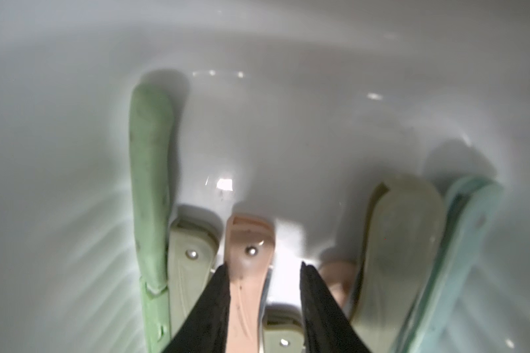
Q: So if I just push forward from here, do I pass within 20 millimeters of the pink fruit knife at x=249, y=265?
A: Yes
